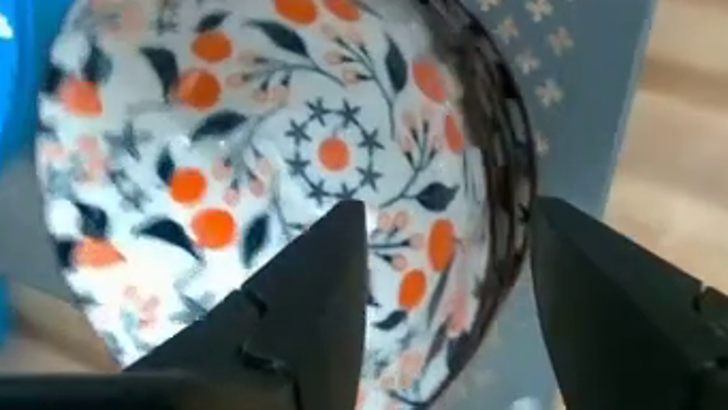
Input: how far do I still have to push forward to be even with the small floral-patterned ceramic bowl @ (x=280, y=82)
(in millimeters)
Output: 68 millimeters
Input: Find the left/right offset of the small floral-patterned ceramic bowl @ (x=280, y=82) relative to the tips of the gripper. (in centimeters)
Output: 3.8 centimeters left
